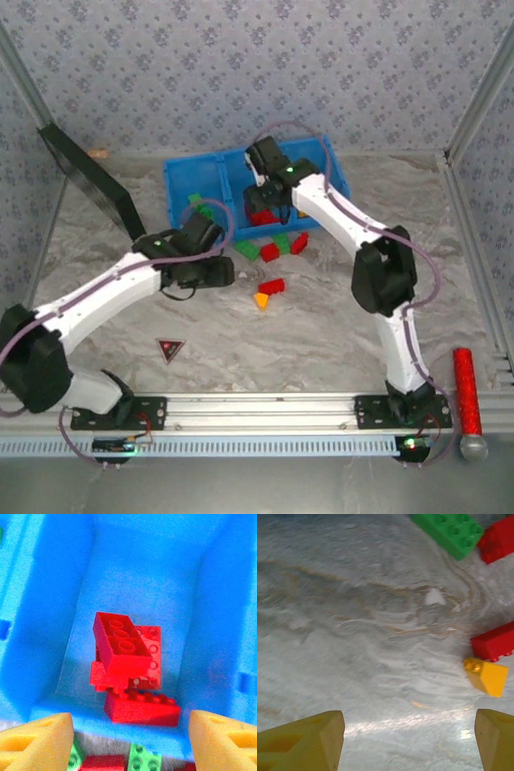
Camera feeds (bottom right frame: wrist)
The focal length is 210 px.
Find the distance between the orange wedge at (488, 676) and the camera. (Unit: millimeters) Approximately 201mm.
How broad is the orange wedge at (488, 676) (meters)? 0.039m wide.
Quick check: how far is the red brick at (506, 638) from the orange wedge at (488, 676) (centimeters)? Roughly 4.1cm.
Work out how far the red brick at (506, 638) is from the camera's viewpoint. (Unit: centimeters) The depth is 20.1cm.
